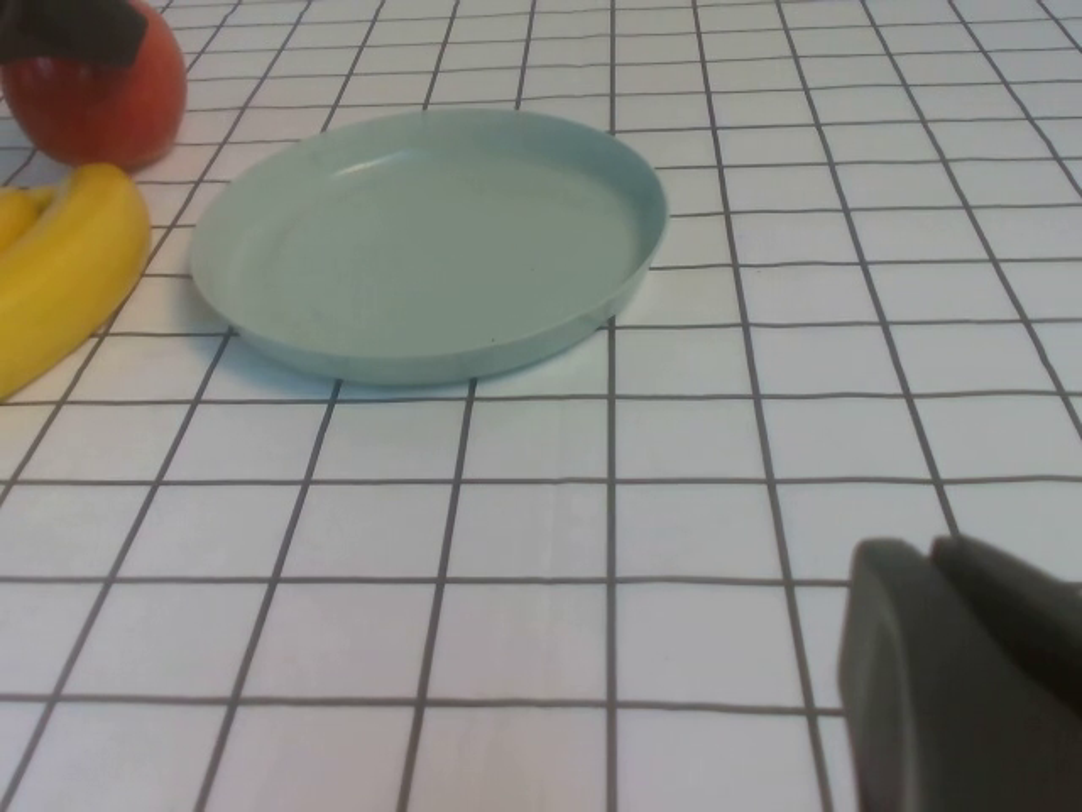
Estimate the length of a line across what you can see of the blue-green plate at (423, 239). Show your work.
Actual size ~ 18.2 cm
Opposite edges: (189, 258), (664, 237)
Size in pixels = sqrt((664 - 189)**2 + (258 - 237)**2) = 475 px
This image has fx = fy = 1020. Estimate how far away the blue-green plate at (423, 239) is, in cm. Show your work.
Depth = focal length * actual size / size in pixels = 1020 * 18.2 / 475 = 39.1 cm
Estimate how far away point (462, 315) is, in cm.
38.1
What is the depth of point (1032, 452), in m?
0.315
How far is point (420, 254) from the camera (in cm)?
41.5
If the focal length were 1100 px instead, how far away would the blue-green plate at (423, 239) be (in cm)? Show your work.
Depth = focal length * actual size / size in pixels = 1100 * 18.2 / 475 = 42.1 cm
